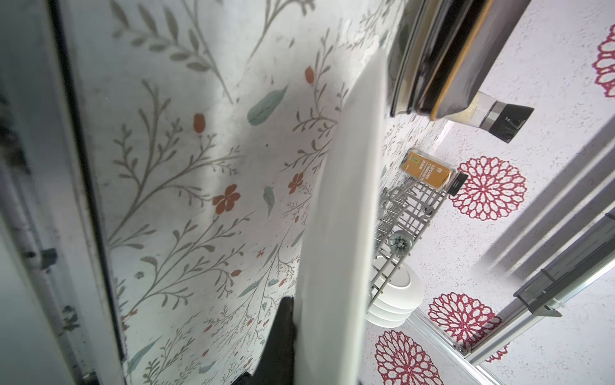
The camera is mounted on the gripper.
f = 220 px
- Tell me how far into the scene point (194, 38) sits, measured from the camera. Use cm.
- Estimated at 7.9cm.
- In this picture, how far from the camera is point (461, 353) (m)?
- The depth is 0.701m.
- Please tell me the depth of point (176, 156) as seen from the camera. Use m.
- It's 0.096m away.
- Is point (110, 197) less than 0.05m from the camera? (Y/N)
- N
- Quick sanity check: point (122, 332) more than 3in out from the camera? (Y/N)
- Y
